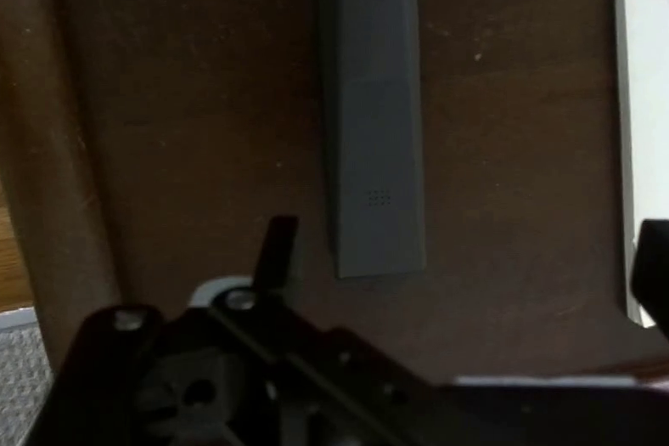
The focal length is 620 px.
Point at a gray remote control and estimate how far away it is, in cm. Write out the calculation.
Location: (379, 102)
Edge pixels: (321, 82), (420, 78)
Apparent span = sqrt((420 - 321)**2 + (82 - 78)**2) = 99 px
True span ~ 4.5 cm
Distance from the camera = focal length * true span / apparent span = 620 * 4.5 / 99 = 28.2 cm
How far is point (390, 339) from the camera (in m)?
0.33
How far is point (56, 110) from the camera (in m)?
0.27
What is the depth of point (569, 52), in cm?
30.9
